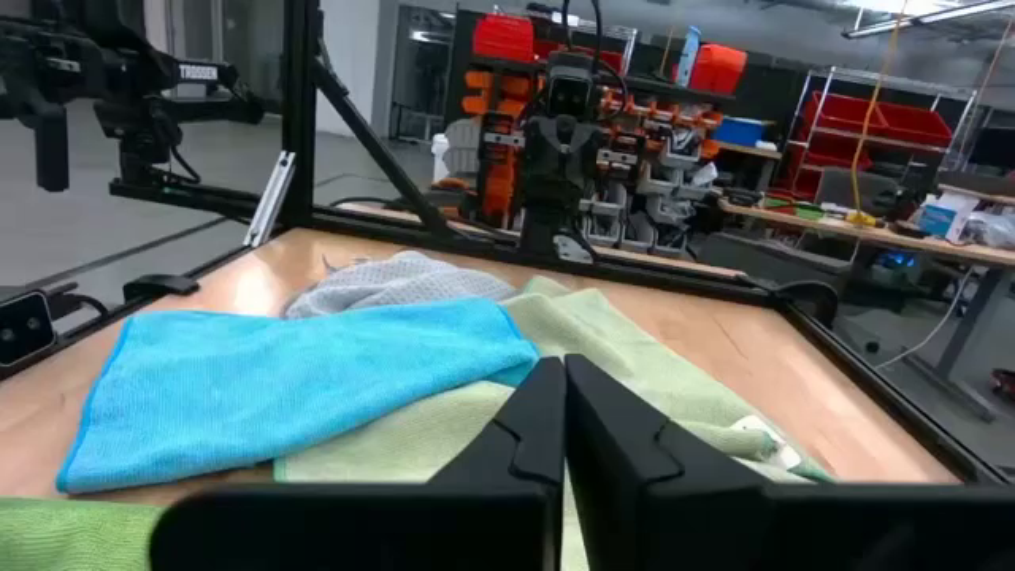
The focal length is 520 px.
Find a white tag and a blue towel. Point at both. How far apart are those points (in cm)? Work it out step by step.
White tag: at (787, 459), depth ≈ 36.8 cm
Blue towel: at (227, 389), depth ≈ 33.7 cm
Gap in the image plane ≈ 39.1 cm
Depth gap = 36.8 − 33.7 = 3.1 cm
Distance = √(gap in the image plane² + depth gap²) = √(39.1² + 3.1²) = 39.2 cm
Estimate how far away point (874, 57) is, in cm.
454.8
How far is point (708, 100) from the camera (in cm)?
217.5
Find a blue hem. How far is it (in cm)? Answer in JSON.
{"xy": [86, 411], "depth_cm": 30.7}
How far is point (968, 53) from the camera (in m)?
4.19
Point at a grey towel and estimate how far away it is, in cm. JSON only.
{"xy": [409, 278], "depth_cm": 54.1}
